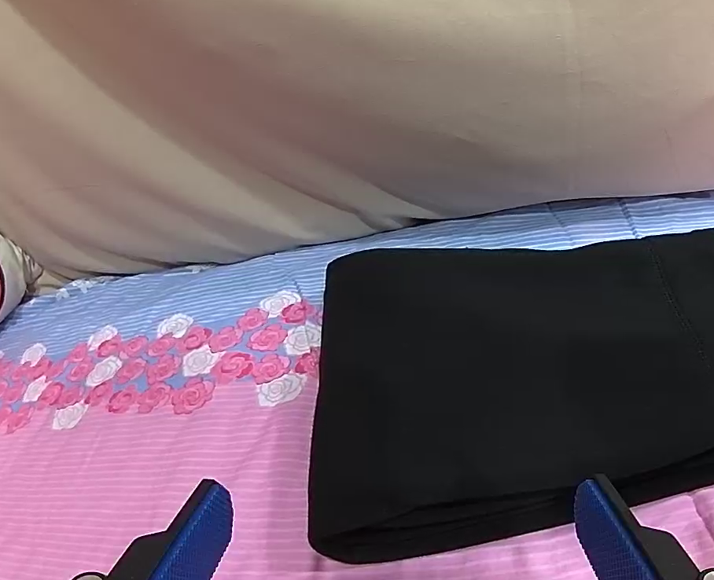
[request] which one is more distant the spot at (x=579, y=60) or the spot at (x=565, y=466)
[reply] the spot at (x=579, y=60)
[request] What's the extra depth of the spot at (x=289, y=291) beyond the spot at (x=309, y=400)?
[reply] 0.122m
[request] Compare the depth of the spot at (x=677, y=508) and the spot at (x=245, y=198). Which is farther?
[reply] the spot at (x=245, y=198)
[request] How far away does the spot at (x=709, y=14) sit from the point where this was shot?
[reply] 0.254m
